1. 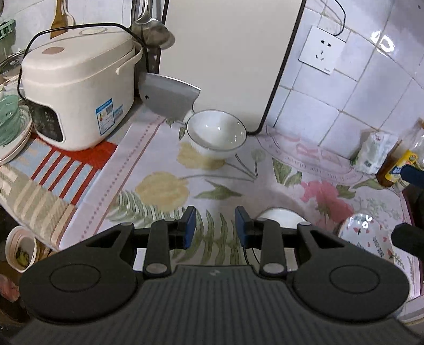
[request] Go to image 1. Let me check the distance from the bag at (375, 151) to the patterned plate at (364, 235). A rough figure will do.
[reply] Looks like 25 centimeters.
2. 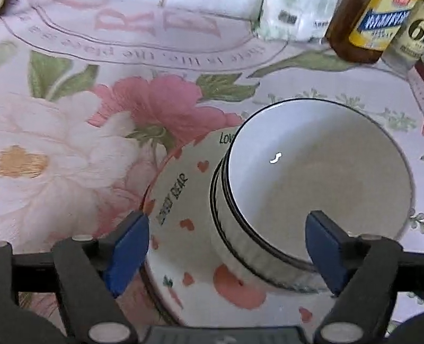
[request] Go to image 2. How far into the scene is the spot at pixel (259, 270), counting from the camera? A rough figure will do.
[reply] Approximately 23 centimeters.
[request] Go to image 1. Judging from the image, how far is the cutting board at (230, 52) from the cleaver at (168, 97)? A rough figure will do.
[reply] roughly 18 centimeters
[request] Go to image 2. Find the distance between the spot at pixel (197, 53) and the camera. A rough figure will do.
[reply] 45 centimeters from the camera.
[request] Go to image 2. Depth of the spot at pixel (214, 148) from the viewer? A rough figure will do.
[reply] About 33 centimeters from the camera.
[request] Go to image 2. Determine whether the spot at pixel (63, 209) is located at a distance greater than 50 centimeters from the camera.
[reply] No.
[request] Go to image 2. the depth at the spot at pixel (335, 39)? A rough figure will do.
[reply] Depth: 54 centimeters.
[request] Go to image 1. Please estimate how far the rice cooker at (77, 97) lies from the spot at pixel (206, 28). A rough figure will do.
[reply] Somewhere around 28 centimeters.
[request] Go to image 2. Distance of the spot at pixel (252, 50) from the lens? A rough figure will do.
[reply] 48 centimeters from the camera.
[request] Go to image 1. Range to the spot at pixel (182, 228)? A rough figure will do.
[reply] 10 centimeters, roughly.
